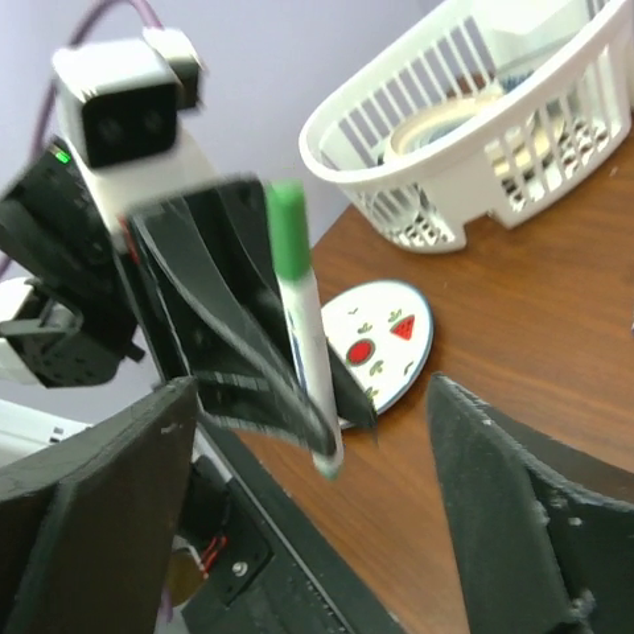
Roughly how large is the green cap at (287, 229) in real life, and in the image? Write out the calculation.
Real span ≈ 3.1 cm
Edge pixels: (284, 181), (292, 280)
Span in the image = √((292 - 284)² + (280 - 181)²) = 99 px
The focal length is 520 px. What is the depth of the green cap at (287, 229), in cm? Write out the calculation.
Depth = focal length × real span / span in the image = 520 × 3.1 / 99 = 16.3 cm
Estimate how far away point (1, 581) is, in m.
0.06
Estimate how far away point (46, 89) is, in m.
0.63
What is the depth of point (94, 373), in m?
0.34
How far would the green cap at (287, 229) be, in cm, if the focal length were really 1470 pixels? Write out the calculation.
Depth = focal length × real span / span in the image = 1470 × 3.1 / 99 = 46.0 cm
